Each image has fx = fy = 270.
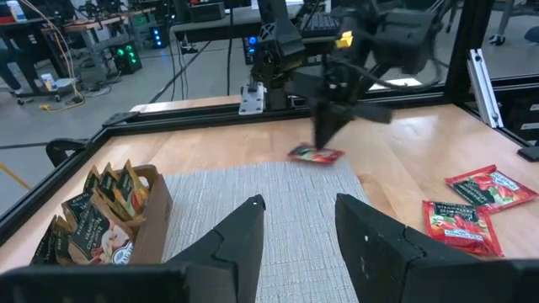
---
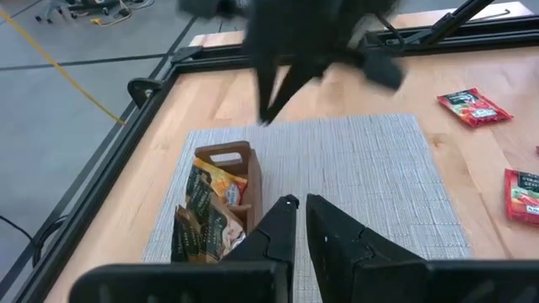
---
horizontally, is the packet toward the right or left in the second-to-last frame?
Right
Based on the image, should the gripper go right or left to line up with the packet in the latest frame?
Right
